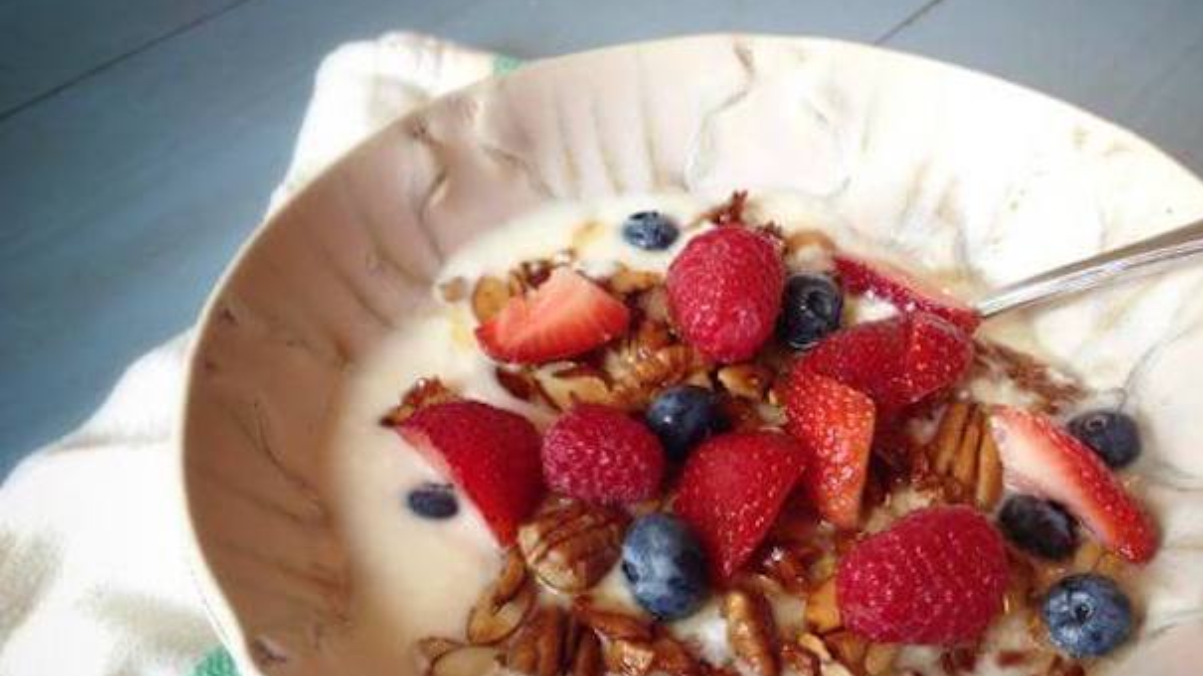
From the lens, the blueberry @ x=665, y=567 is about 240 mm away.
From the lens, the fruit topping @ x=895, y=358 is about 268 mm away.
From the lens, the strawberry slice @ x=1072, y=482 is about 256 mm away.
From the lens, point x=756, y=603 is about 248 mm away.
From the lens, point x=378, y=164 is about 291 mm away.
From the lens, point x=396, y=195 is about 293 mm away.
